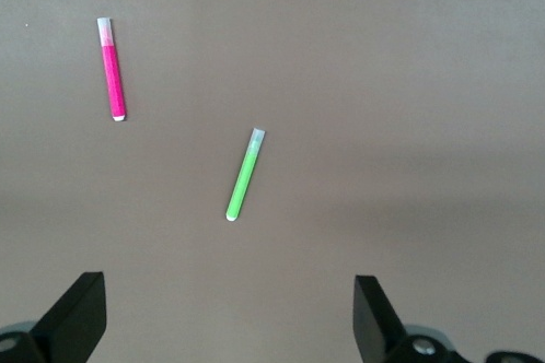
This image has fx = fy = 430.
- The gripper won't move. Which way, right or left in this image, does the magenta-pink pen at (117,103) have to travel to get in line with it?
- right
- If the gripper's fingertips can travel only 900 mm, is the green pen at (257,135) within reach?
- yep
- To move away from the magenta-pink pen at (117,103), should the gripper go up or down in the image?
- down
